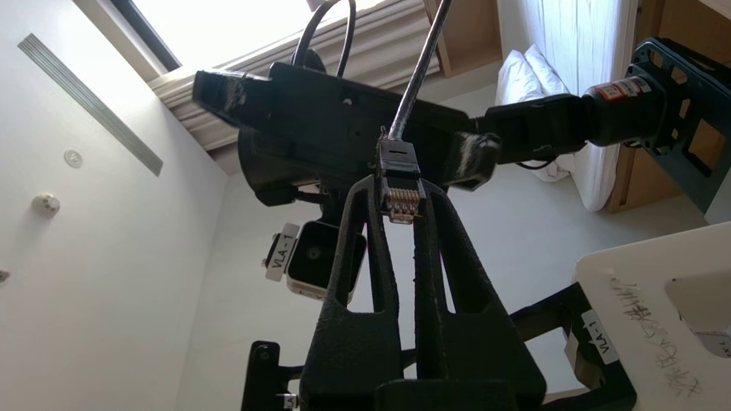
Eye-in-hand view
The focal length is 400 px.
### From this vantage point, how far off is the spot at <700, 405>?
24 centimeters

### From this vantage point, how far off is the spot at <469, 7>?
233 centimeters

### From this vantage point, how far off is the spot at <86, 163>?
188 centimeters

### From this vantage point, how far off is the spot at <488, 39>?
248 centimeters

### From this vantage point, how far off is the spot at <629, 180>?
163 centimeters

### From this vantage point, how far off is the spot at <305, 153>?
21 centimeters

